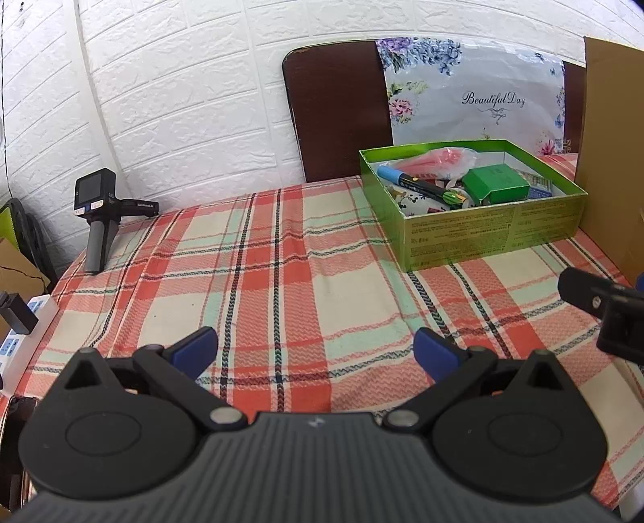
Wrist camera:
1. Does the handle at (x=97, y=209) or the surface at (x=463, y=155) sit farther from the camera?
Depth comparison of the handle at (x=97, y=209) and the surface at (x=463, y=155): the farther is the handle at (x=97, y=209).
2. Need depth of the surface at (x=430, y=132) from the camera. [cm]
The surface at (x=430, y=132) has a depth from the camera of 50.5cm.
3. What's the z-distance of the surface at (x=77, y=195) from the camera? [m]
The camera sees the surface at (x=77, y=195) at a depth of 0.411m.
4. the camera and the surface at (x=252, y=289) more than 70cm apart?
No
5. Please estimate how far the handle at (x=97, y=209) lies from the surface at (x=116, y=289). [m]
Straight-line distance, the handle at (x=97, y=209) to the surface at (x=116, y=289): 0.158m.
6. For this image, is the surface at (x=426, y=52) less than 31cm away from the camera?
No
